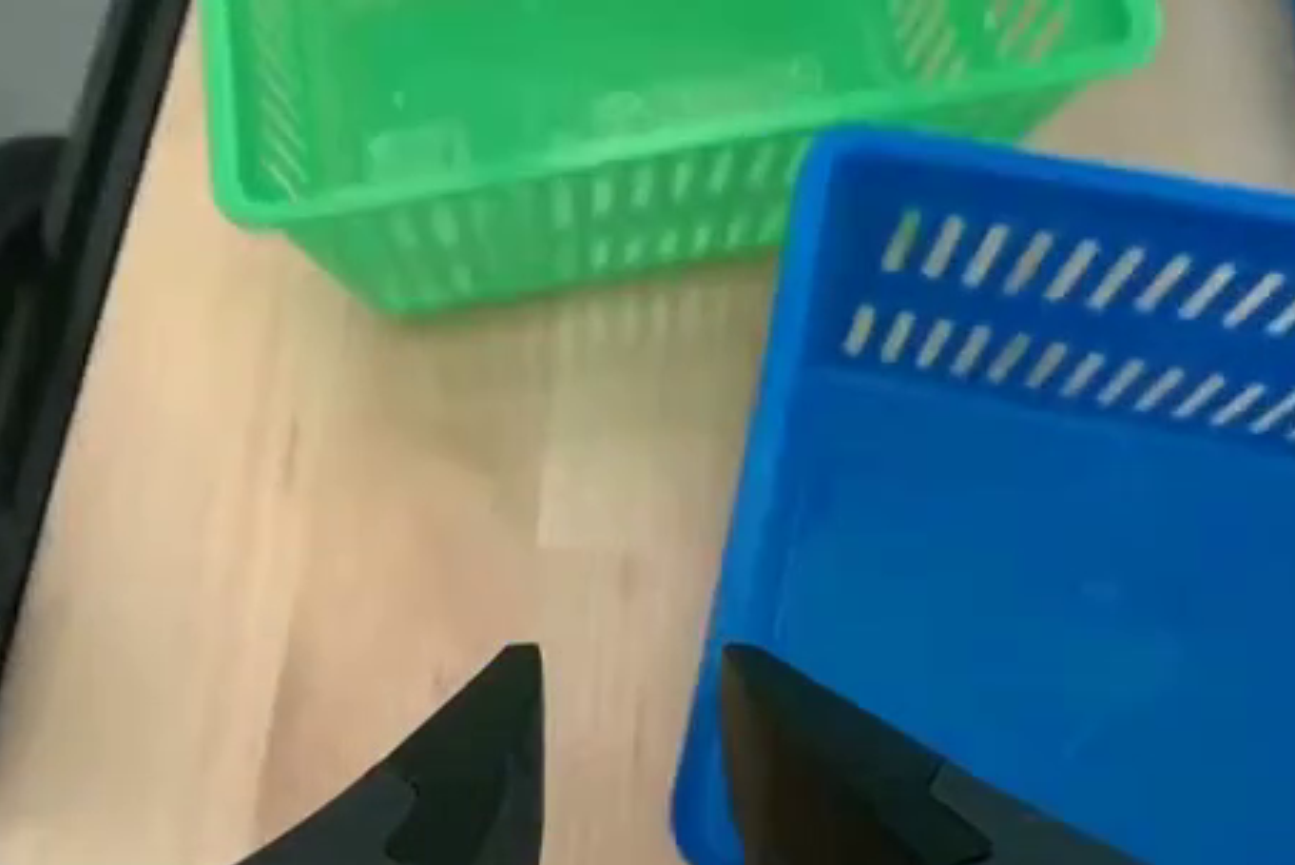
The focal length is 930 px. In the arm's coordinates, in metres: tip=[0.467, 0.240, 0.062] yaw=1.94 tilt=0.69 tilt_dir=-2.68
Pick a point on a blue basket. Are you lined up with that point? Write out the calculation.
Blue basket: pixel (1105, 538)
Where the gripper would land if lowered vertically: (638, 735)
Error right in the picture ≈ 0.090 m
Error up in the picture ≈ 0.037 m
Picture right, in the arm's axes = (cos(yaw), sin(yaw)) = (cos(1.94), sin(1.94)) = (-0.361, 0.933)
Picture up, in the arm's axes = (-sin(yaw), cos(yaw)) = (-0.933, -0.361)
Move = error right * picture right + error up * picture up = 0.090 * (-0.361, 0.933) + 0.037 * (-0.933, -0.361) = (-0.067, 0.071) m
New position = tip + move = (0.467, 0.240) + (-0.067, 0.071) = (0.400, 0.311) m
Length of the move = sqrt((-0.067)^2 + 0.071^2) = 0.098 m
Lined up (within 0.02 m)? 0.098 >= 0.02, so no
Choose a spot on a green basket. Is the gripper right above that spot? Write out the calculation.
Green basket: pixel (469, 175)
Where the gripper would land if lowered vertically: (638, 735)
Error right in the picture ≈ -0.025 m
Error up in the picture ≈ 0.080 m
Picture right, in the arm's axes = (cos(yaw), sin(yaw)) = (cos(1.94), sin(1.94)) = (-0.361, 0.933)
Picture up, in the arm's axes = (-sin(yaw), cos(yaw)) = (-0.933, -0.361)
Move = error right * picture right + error up * picture up = -0.025 * (-0.361, 0.933) + 0.080 * (-0.933, -0.361) = (-0.066, -0.052) m
New position = tip + move = (0.467, 0.240) + (-0.066, -0.052) = (0.401, 0.188) m
Length of the move = sqrt((-0.066)^2 + (-0.052)^2) = 0.084 m
Lined up (within 0.02 m)? 0.084 >= 0.02, so no
